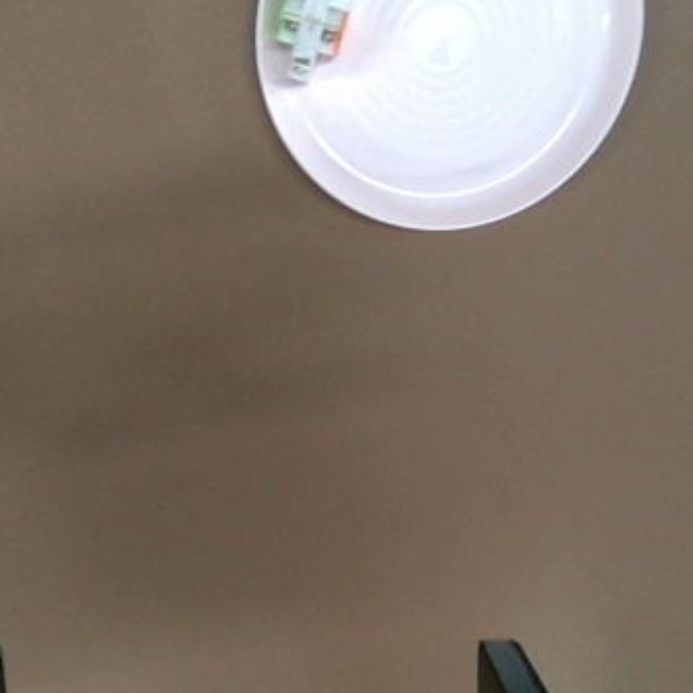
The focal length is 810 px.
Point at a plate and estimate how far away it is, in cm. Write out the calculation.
Pixel: (478, 81)
Opposite edges: (256, 47), (640, 47)
Size in pixels = 640 - 256 = 384 px
Actual size: about 18.7 cm
Depth = focal length * actual size / size in pixels = 810 * 18.7 / 384 = 39.4 cm
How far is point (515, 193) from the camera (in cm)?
41.9
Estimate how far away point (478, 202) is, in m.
0.42
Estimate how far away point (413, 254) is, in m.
0.44
